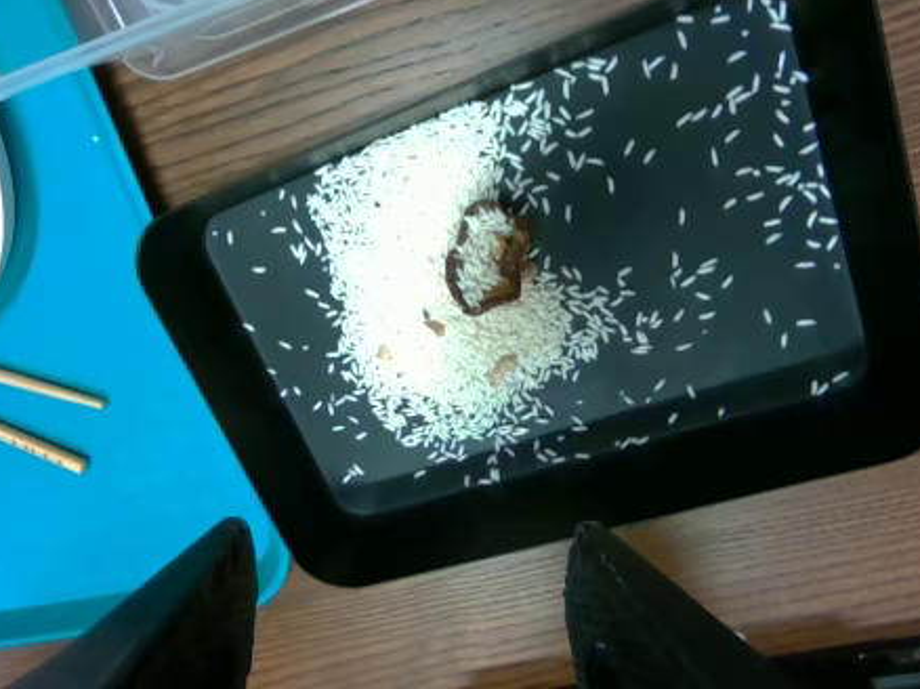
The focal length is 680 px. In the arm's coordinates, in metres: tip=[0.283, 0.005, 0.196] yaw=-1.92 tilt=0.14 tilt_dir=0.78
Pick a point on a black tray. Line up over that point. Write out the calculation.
Black tray: at (383, 528)
Where the gripper would land: (472, 229)
Offset right in the picture ≈ -0.038 m
Offset up in the picture ≈ -0.155 m
Picture right, in the arm's axes = (cos(yaw), sin(yaw)) = (cos(-1.92), sin(-1.92)) = (-0.342, -0.940)
Picture up, in the arm's axes = (-sin(yaw), cos(yaw)) = (0.940, -0.342)
Move = offset right · picture right + offset up · picture up = -0.038 · (-0.342, -0.940) + (-0.155) · (0.940, -0.342) = (-0.133, 0.089) m
Target = tip + move = (0.283, 0.005) + (-0.133, 0.089) = (0.150, 0.094) m
Length of the move = √((-0.133)² + 0.089²) = 0.160 m
Lined up before moving (within 0.02 m)? 0.160 ≥ 0.02, so no
